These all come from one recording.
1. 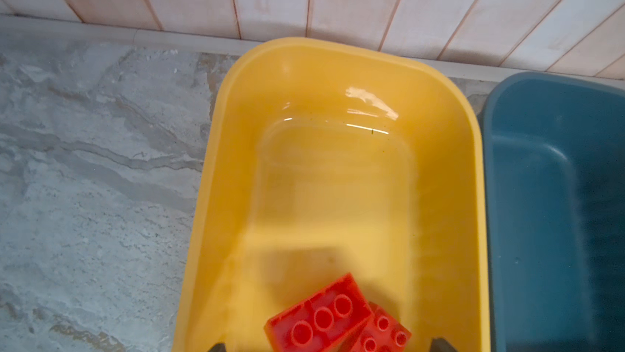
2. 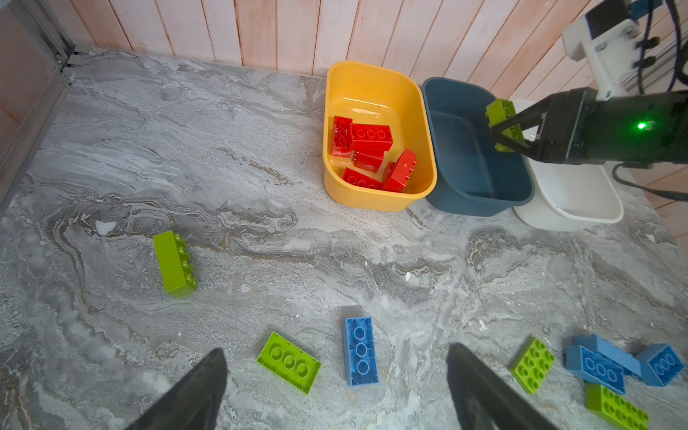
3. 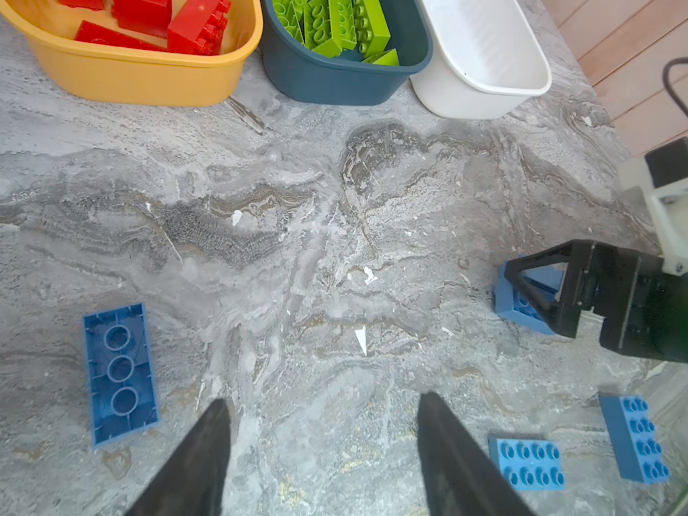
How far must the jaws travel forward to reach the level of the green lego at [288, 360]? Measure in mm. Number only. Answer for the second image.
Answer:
105
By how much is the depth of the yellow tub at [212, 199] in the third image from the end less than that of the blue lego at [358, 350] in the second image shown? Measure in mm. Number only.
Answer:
142
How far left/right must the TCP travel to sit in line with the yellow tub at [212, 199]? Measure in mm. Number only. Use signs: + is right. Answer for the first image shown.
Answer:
-62
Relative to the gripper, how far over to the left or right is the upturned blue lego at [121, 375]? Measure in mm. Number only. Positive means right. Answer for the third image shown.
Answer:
-112
